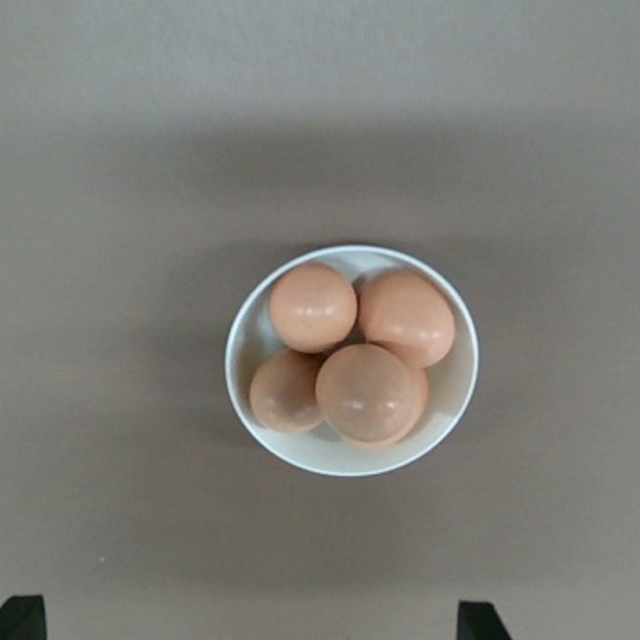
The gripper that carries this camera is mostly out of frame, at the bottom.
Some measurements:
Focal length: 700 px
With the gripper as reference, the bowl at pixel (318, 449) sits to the right.
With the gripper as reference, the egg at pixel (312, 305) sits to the right.
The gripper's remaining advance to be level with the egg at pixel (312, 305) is 0.159 m.
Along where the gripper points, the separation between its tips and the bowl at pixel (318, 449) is 0.196 m.
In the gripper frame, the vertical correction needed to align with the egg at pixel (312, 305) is 0.067 m up.
